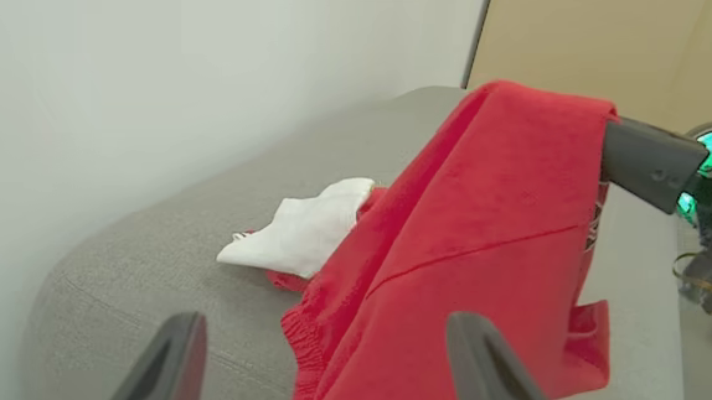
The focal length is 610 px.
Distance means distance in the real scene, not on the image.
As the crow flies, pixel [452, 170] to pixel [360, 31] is 949 mm.
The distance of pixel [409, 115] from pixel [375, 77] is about 319 mm.
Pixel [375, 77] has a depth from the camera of 1272 mm.
